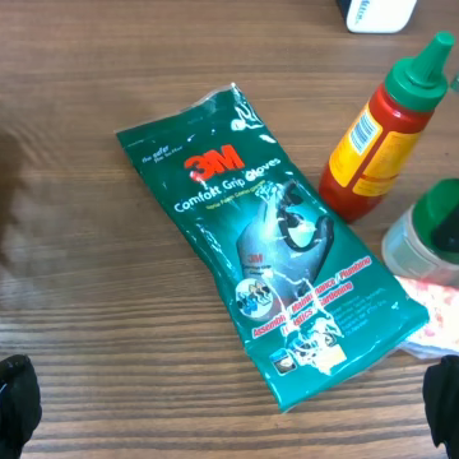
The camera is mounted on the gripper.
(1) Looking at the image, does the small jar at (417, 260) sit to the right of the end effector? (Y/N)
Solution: Y
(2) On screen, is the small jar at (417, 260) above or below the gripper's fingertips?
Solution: above
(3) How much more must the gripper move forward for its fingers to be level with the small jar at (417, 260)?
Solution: 21.5 centimeters
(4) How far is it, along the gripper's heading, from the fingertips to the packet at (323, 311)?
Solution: 18.9 centimeters
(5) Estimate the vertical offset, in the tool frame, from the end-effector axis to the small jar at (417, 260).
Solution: down: 9.5 centimeters
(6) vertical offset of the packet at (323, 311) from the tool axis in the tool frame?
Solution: down: 12.5 centimeters
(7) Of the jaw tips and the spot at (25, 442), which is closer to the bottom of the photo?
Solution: the spot at (25, 442)
